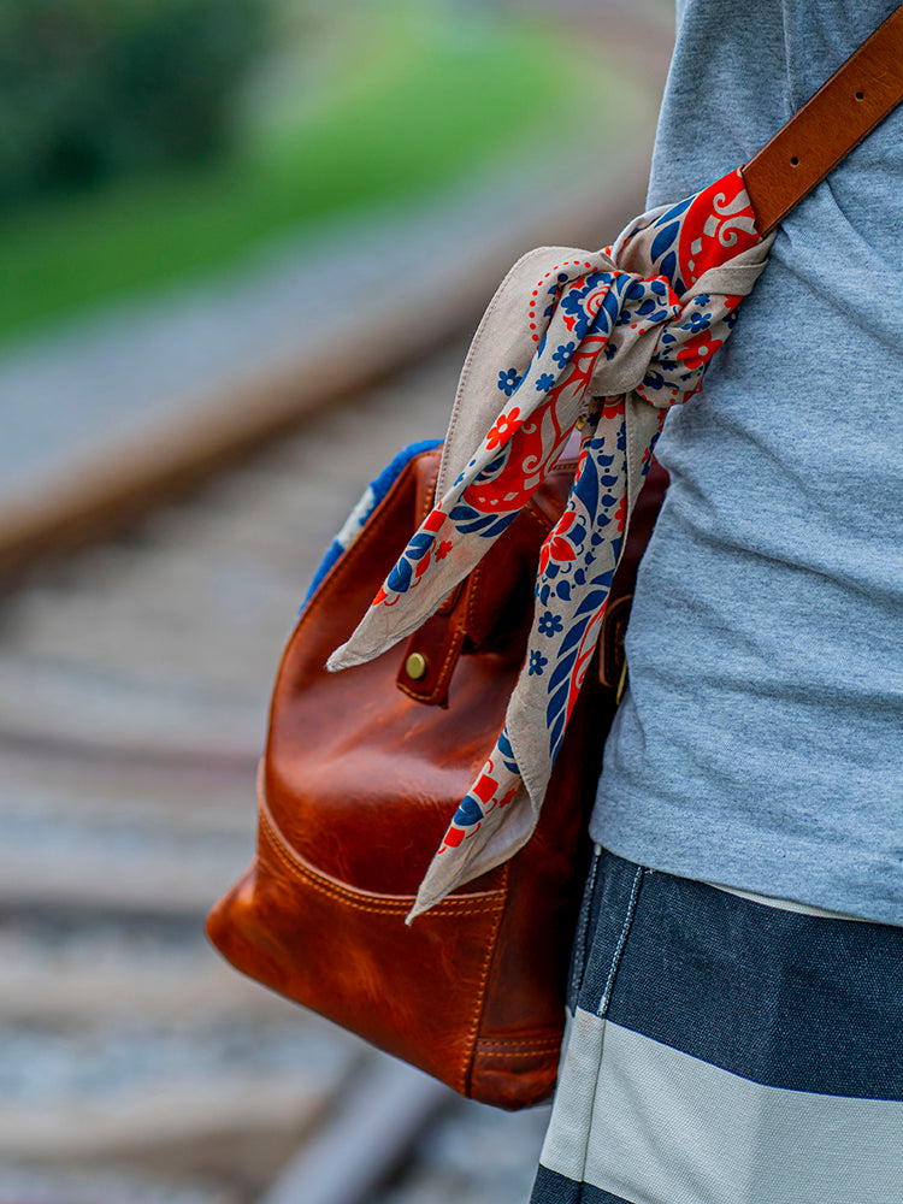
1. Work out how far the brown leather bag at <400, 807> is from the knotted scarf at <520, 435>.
Roughly 17.8 cm
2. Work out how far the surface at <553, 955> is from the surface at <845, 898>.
Roughly 15.9 cm
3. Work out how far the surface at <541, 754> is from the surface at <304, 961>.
Roughly 18.5 cm
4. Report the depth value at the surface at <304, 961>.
Roughly 101.9 cm
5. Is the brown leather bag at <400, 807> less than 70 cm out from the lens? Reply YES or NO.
NO
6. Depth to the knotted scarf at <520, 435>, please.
Roughly 88.4 cm
